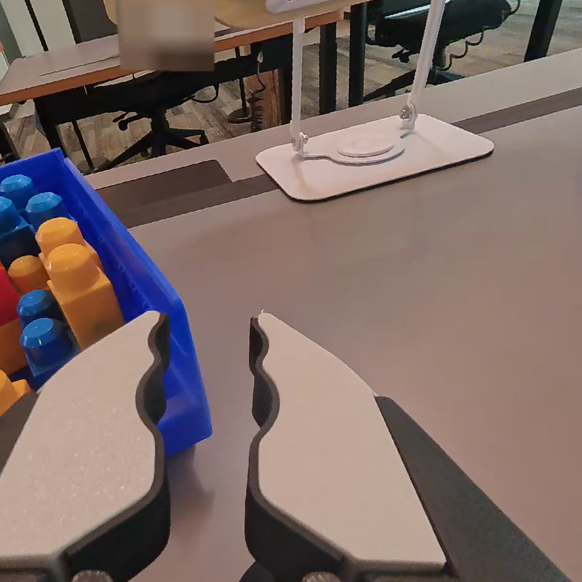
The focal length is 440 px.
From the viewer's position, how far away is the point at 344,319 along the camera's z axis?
0.32 metres

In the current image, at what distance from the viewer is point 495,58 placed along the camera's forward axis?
11.509 feet

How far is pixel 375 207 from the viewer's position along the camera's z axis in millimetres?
455

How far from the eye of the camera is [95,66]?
151.2cm

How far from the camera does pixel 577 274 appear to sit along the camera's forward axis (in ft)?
1.15

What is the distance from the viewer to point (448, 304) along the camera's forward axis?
0.33 meters

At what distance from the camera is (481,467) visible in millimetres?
227

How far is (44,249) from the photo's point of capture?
253 millimetres

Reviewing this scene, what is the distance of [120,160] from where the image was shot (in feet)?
7.88
